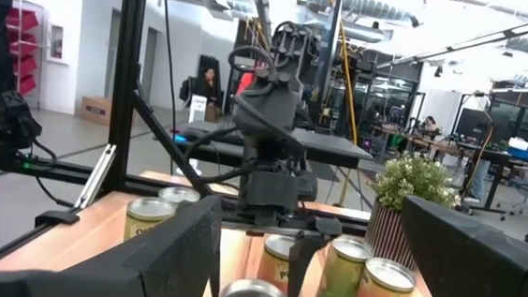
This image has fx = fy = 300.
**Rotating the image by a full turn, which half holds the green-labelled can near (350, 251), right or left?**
Right

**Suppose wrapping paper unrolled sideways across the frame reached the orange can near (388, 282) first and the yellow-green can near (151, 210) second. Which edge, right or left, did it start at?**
Right

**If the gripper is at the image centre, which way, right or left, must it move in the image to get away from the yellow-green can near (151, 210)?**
Right

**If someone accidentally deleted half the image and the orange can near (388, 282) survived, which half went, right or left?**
Left

